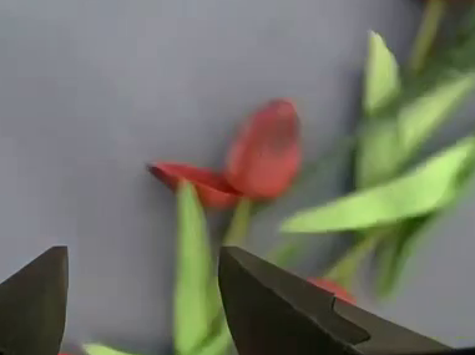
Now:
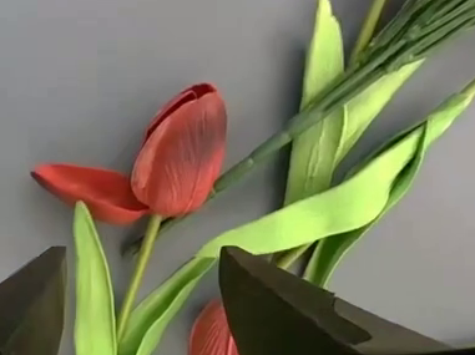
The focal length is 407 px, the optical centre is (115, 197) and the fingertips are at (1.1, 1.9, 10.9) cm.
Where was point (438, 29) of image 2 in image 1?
out of view
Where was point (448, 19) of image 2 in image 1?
out of view
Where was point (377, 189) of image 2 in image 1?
[436, 183]
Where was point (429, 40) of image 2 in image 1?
[474, 61]
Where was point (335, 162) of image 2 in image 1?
[399, 159]
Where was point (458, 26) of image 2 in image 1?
out of view
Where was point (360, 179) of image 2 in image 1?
[420, 175]
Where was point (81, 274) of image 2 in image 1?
[183, 245]
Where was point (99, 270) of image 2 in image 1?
[202, 244]
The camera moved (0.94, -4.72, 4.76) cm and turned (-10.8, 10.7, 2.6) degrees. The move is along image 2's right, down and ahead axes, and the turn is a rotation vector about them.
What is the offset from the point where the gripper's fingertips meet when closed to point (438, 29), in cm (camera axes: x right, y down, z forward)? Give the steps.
In image 1: out of view, so can't triangulate
Depth ≈ 14.6 cm
Right of the camera ≈ 11.8 cm
Down from the camera ≈ -6.1 cm
Offset = (right, down, depth) − fingertips = (11.8, -6.1, 14.6) − (1.1, 1.9, 10.9) = (10.7, -8.0, 3.7) cm
Would closing now pinch that exact spot? no
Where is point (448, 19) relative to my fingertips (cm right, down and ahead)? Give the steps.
In image 1: out of view, so can't triangulate
Depth ≈ 14.6 cm
Right of the camera ≈ 12.1 cm
Down from the camera ≈ -6.5 cm
Offset = (right, down, depth) − fingertips = (12.1, -6.5, 14.6) − (1.1, 1.9, 10.9) = (11.0, -8.4, 3.7) cm
Would closing now pinch that exact spot? no
